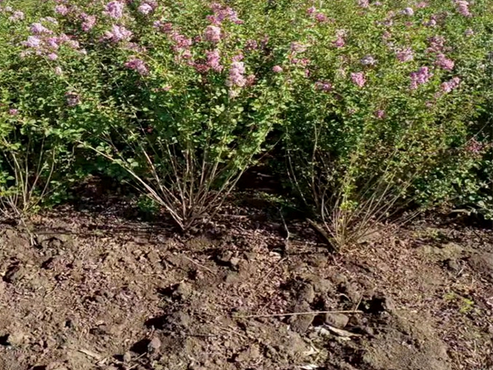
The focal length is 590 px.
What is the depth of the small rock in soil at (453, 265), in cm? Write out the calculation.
Edge pixels: (444, 265), (461, 265)
Physical span ~ 10.2 cm
Span in pixels = 461 - 444 = 17 px
Depth = focal length * physical span / span in pixels = 590 * 10.2 / 17 = 354.0 cm
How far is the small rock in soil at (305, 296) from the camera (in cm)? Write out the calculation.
Edge pixels: (305, 282), (303, 311)
Physical span ~ 15.9 cm
Span in pixels = sqrt((305 - 303)**2 + (311 - 282)**2) = 29 px
Depth = focal length * physical span / span in pixels = 590 * 15.9 / 29 = 323.5 cm
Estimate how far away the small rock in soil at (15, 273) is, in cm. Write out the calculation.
Edge pixels: (5, 273), (24, 273)
Physical span ~ 11.1 cm
Span in pixels = 24 - 5 = 19 px
Depth = focal length * physical span / span in pixels = 590 * 11.1 / 19 = 344.7 cm
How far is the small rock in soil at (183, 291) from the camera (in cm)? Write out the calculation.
Edge pixels: (183, 280), (175, 297)
Physical span ~ 10.4 cm
Span in pixels = sqrt((183 - 175)**2 + (297 - 280)**2) = 19 px
Depth = focal length * physical span / span in pixels = 590 * 10.4 / 19 = 322.9 cm
